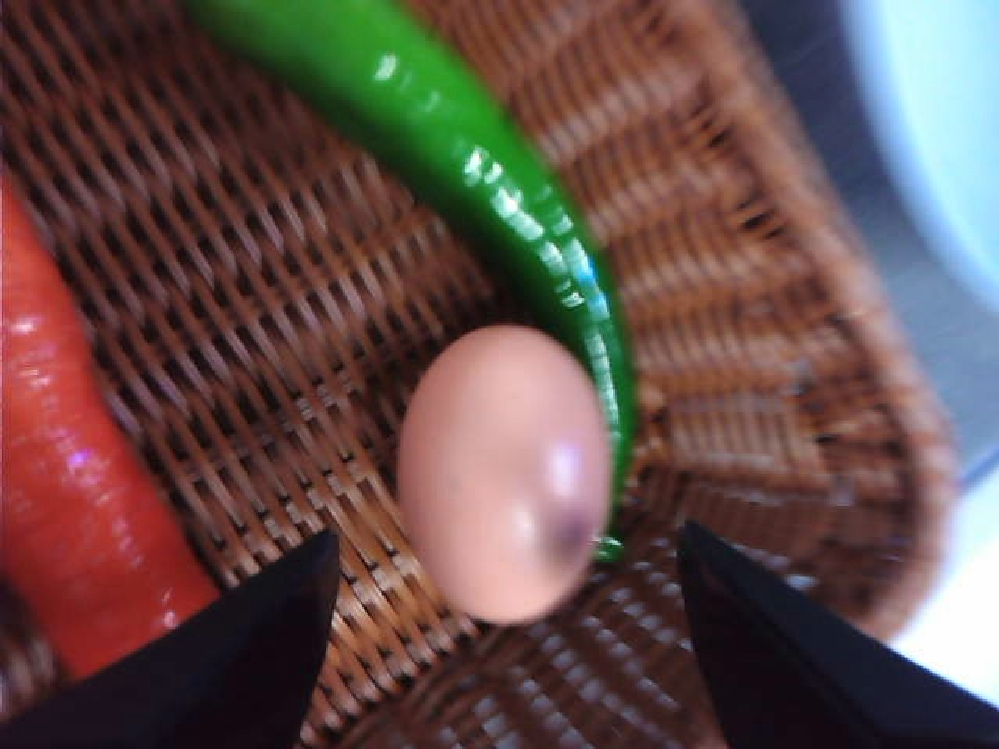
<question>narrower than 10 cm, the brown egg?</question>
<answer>Yes</answer>
